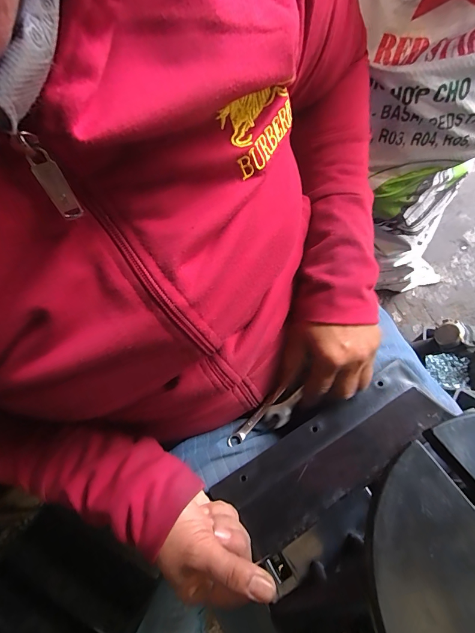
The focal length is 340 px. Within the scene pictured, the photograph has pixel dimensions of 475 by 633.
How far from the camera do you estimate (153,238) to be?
0.18 meters

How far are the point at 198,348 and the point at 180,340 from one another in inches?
0.58

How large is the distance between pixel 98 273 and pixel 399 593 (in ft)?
0.61

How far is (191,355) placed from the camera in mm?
208

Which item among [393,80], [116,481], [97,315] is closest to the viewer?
[97,315]

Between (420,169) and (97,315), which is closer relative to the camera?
(97,315)

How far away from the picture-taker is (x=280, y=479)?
0.33 metres

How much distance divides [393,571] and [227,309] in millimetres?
146

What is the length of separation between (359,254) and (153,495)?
0.884 feet

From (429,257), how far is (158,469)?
0.93 m

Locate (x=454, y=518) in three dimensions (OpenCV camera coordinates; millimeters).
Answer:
(80, 75, 125)

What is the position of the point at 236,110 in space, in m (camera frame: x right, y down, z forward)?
(-0.001, -0.111, 0.183)

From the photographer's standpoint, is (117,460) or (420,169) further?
(420,169)

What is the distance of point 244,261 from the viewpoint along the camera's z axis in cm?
21.2

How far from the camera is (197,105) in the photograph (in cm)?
14.5

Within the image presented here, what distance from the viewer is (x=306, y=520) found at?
0.957 feet

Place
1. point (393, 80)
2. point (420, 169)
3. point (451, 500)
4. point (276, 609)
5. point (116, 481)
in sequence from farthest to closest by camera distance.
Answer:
point (420, 169) → point (393, 80) → point (116, 481) → point (276, 609) → point (451, 500)

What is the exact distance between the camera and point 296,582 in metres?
0.24

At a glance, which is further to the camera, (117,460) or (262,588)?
(117,460)

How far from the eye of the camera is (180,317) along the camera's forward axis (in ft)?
0.61

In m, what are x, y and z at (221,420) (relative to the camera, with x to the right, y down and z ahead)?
(-0.017, 0.108, 0.352)

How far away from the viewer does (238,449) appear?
1.185 ft

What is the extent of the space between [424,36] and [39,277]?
432mm
